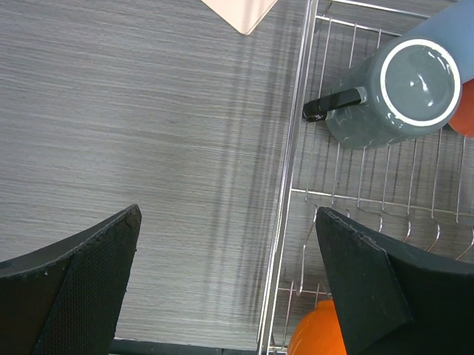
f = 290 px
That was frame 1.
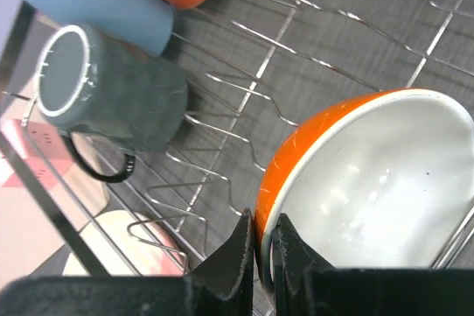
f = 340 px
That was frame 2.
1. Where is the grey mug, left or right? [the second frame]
Left.
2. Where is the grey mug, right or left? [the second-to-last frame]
Right.
